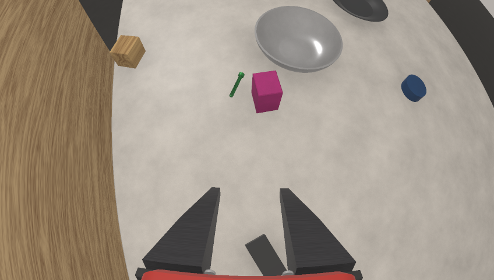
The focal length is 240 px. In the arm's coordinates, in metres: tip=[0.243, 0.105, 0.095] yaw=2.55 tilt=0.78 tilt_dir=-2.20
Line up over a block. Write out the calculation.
Block: pixel (265, 256)
Going straight down, the gripper lands at: (246, 206)
Error right in the image ≈ 0.023 m
Error up in the image ≈ -0.064 m
Image right, in the arm's axes = (cos(yaw), sin(yaw)) = (cos(2.55), sin(2.55)) = (-0.830, 0.558)
Image up, in the arm's axes = (-sin(yaw), cos(yaw)) = (-0.558, -0.830)
Move = error right × image right + error up × image up = 0.023 × (-0.830, 0.558) + (-0.064) × (-0.558, -0.830) = (0.017, 0.066) m
Target = tip + move = (0.243, 0.105) + (0.017, 0.066) = (0.260, 0.171) m
Length of the move = √(0.017² + 0.066²) = 0.068 m
Lined up to begin with (within 0.02 m)? 0.068 ≥ 0.02, so no
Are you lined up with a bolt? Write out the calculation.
Bolt: pixel (236, 84)
Going straight down, the gripper lands at: (246, 206)
Error right in the image ≈ -0.017 m
Error up in the image ≈ 0.180 m
Image right, in the arm's axes = (cos(yaw), sin(yaw)) = (cos(2.55), sin(2.55)) = (-0.830, 0.558)
Image up, in the arm's axes = (-sin(yaw), cos(yaw)) = (-0.558, -0.830)
Move = error right × image right + error up × image up = -0.017 × (-0.830, 0.558) + 0.180 × (-0.558, -0.830) = (-0.086, -0.159) m
Target = tip + move = (0.243, 0.105) + (-0.086, -0.159) = (0.157, -0.054) m
Length of the move = √((-0.086)² + (-0.159)²) = 0.181 m
Lined up (within 0.02 m)? 0.181 ≥ 0.02, so no
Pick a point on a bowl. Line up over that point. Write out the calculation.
Bowl: pixel (298, 39)
Going straight down, the gripper lands at: (246, 206)
Error right in the image ≈ 0.090 m
Error up in the image ≈ 0.286 m
Image right, in the arm's axes = (cos(yaw), sin(yaw)) = (cos(2.55), sin(2.55)) = (-0.830, 0.558)
Image up, in the arm's axes = (-sin(yaw), cos(yaw)) = (-0.558, -0.830)
Move = error right × image right + error up × image up = 0.090 × (-0.830, 0.558) + 0.286 × (-0.558, -0.830) = (-0.234, -0.187) m
Target = tip + move = (0.243, 0.105) + (-0.234, -0.187) = (0.009, -0.082) m
Length of the move = √((-0.234)² + (-0.187)²) = 0.300 m
Lined up to begin with (within 0.02 m)? 0.300 ≥ 0.02, so no
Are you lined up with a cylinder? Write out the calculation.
Cylinder: pixel (413, 88)
Going straight down, the gripper lands at: (246, 206)
Error right in the image ≈ 0.300 m
Error up in the image ≈ 0.191 m
Image right, in the arm's axes = (cos(yaw), sin(yaw)) = (cos(2.55), sin(2.55)) = (-0.830, 0.558)
Image up, in the arm's axes = (-sin(yaw), cos(yaw)) = (-0.558, -0.830)
Move = error right × image right + error up × image up = 0.300 × (-0.830, 0.558) + 0.191 × (-0.558, -0.830) = (-0.356, 0.009) m
Target = tip + move = (0.243, 0.105) + (-0.356, 0.009) = (-0.113, 0.114) m
Length of the move = √((-0.356)² + 0.009²) = 0.356 m
Lined up (within 0.02 m)? 0.356 ≥ 0.02, so no
